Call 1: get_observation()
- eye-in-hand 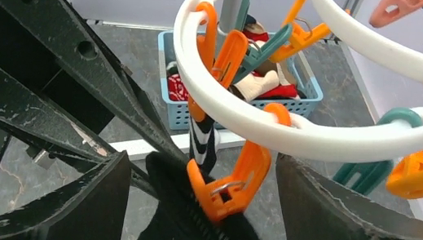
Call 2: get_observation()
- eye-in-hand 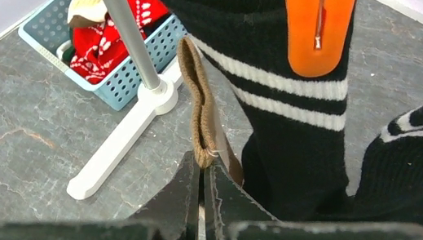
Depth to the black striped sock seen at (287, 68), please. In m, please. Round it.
0.12 metres
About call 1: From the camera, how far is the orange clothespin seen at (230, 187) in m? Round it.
0.15 metres
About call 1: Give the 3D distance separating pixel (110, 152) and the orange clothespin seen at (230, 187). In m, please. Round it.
0.06 metres
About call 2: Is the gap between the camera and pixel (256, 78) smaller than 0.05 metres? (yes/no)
no
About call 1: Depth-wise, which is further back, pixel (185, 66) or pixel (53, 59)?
pixel (53, 59)
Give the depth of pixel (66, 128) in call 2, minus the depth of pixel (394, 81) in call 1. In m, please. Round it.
-0.18 metres
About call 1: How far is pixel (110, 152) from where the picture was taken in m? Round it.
0.16 metres
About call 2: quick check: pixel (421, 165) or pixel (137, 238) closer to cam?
pixel (137, 238)
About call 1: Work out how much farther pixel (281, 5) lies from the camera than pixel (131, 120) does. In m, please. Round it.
0.75 metres
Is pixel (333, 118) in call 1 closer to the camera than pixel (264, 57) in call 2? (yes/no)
no
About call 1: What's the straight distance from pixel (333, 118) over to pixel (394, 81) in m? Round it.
0.15 metres
